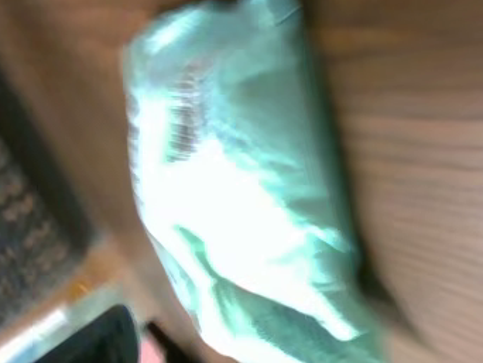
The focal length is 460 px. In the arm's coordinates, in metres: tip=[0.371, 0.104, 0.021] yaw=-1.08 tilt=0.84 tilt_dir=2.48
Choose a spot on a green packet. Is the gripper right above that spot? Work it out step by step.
Green packet: pixel (236, 170)
Going straight down, the gripper lands at: (401, 242)
Offset right in the picture ≈ -0.033 m
Offset up in the picture ≈ 0.017 m
Picture right, in the arm's axes = (cos(yaw), sin(yaw)) = (cos(-1.08), sin(-1.08)) = (0.471, -0.882)
Picture up, in the arm's axes = (-sin(yaw), cos(yaw)) = (0.882, 0.471)
Move = offset right × picture right + offset up × picture up = -0.033 × (0.471, -0.882) + 0.017 × (0.882, 0.471) = (-0.001, 0.037) m
Goal = tip + move = (0.371, 0.104) + (-0.001, 0.037) = (0.370, 0.141) m
Distance to move = √((-0.001)² + 0.037²) = 0.037 m
Lined up (within 0.02 m)? 0.037 ≥ 0.02, so no
